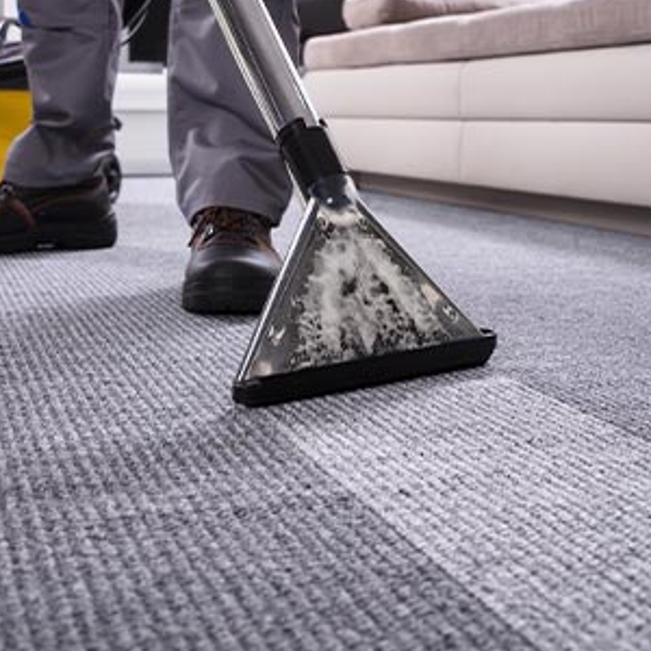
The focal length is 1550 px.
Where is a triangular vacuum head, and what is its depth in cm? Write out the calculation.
Location: (352, 315)
Edges: (252, 335), (450, 300)
Size in the image = √((450 − 252)² + (335 − 300)²) = 201 px
Actual size ≈ 19.5 cm
Distance = focal length × actual size ÷ size in the image = 1550 × 19.5 ÷ 201 = 150.4 cm
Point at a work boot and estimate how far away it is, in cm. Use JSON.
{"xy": [24, 222], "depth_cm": 223.7}
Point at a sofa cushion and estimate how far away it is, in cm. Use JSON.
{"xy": [422, 3], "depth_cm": 338.4}
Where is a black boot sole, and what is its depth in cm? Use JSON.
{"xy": [20, 241], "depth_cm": 223.9}
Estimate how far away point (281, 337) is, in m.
1.481
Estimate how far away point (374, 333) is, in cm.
151.0
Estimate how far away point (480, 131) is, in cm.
295.8
